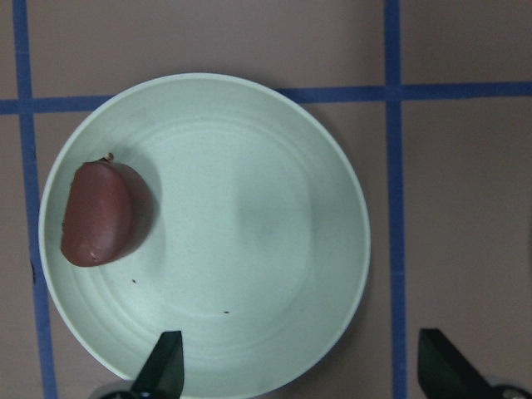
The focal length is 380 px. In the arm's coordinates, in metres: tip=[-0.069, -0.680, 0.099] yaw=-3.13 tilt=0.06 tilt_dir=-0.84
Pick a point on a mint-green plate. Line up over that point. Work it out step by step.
Mint-green plate: pixel (333, 167)
Spot straight below the gripper: (292, 279)
Gap right in the image ≈ 0.024 m
Gap up in the image ≈ 0.073 m
Image right, in the arm's axes = (cos(yaw), sin(yaw)) = (cos(-3.13), sin(-3.13)) = (-1.000, -0.012)
Image up, in the arm's axes = (-sin(yaw), cos(yaw)) = (0.012, -1.000)
Move = gap right × image right + gap up × image up = 0.024 × (-1.000, -0.012) + 0.073 × (0.012, -1.000) = (-0.023, -0.073) m
Target = tip + move = (-0.069, -0.680) + (-0.023, -0.073) = (-0.092, -0.753) m
Distance to move = √((-0.023)² + (-0.073)²) = 0.077 m
Lined up already (within 0.02 m)? 0.077 ≥ 0.02, so no
